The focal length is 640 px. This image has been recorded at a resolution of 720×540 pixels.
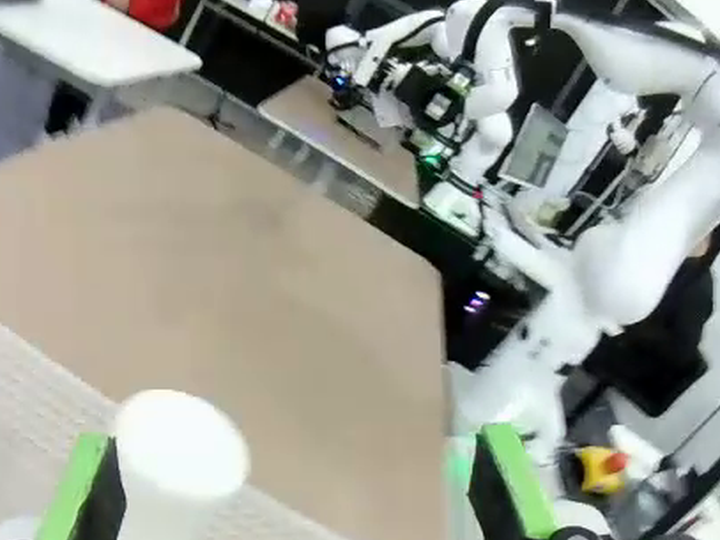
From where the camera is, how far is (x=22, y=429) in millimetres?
355

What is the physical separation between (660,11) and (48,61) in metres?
4.23

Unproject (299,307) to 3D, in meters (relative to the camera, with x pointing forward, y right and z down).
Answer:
(0.756, -0.071, 0.044)

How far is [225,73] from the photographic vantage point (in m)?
4.45

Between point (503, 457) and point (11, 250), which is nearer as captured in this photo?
point (503, 457)

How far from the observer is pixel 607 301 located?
2.937 feet

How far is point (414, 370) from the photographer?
794mm

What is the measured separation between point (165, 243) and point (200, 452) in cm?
50.0

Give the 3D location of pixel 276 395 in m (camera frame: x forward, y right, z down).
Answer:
(0.586, -0.076, 0.117)

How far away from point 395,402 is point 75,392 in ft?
1.39

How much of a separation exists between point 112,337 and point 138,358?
30mm

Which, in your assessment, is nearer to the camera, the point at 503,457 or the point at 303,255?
the point at 503,457

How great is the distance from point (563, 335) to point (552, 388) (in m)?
0.10

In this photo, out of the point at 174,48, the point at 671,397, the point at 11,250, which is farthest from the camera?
the point at 671,397

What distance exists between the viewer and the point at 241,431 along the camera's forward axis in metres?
0.52

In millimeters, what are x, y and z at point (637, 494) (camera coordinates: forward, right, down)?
(1089, 534, 421)

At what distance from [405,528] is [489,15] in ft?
2.19

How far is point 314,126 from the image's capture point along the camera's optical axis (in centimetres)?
207.4

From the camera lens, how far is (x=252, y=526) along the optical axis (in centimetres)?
36.4

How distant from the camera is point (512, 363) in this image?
1.02 metres

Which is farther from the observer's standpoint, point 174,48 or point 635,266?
point 174,48

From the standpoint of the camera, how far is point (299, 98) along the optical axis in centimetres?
231.2

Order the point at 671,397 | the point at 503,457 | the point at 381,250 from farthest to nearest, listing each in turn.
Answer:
the point at 671,397
the point at 381,250
the point at 503,457
